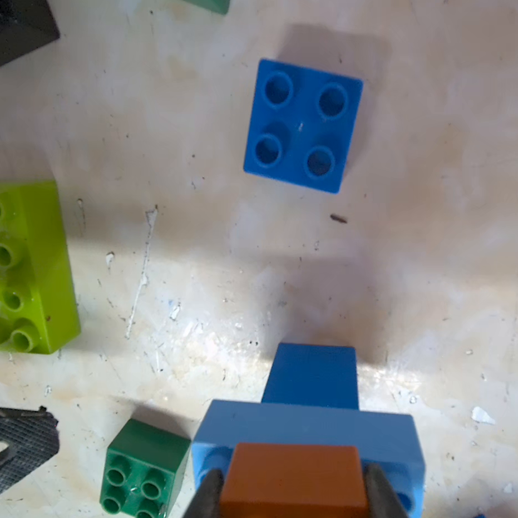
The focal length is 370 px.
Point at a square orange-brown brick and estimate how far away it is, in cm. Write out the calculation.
Position in the image: (292, 497)
Edge pixels: (221, 513), (368, 517)
Size in pixels = √((368 − 221)² + (517 − 513)²) = 147 px
Physical size ≈ 3.0 cm
Distance from the camera = focal length × physical size ÷ size in pixels = 370 × 3.0 ÷ 147 = 7.6 cm
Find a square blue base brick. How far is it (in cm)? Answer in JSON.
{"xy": [381, 434], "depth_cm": 10.6}
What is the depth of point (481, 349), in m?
0.146
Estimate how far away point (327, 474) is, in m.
0.085
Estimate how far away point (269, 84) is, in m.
0.111
